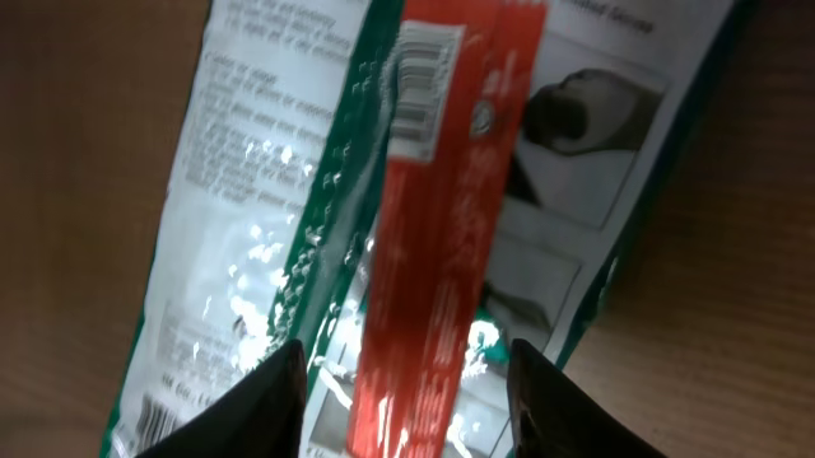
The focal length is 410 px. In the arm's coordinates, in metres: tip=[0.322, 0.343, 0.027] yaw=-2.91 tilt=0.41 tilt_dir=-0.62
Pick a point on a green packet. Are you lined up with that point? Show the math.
Green packet: pixel (278, 173)
Spot straight below the gripper: (416, 356)
Error right in the picture ≈ -0.042 m
Error up in the picture ≈ 0.047 m
Picture right, in the arm's axes = (cos(yaw), sin(yaw)) = (cos(-2.91), sin(-2.91)) = (-0.973, -0.230)
Picture up, in the arm's axes = (-sin(yaw), cos(yaw)) = (0.230, -0.973)
Move = error right × picture right + error up × picture up = -0.042 × (-0.973, -0.230) + 0.047 × (0.230, -0.973) = (0.052, -0.036) m
Target = tip + move = (0.322, 0.343) + (0.052, -0.036) = (0.374, 0.307) m
Length of the move = √(0.052² + (-0.036)²) = 0.063 m
Lined up (within 0.02 m)? 0.063 ≥ 0.02, so no
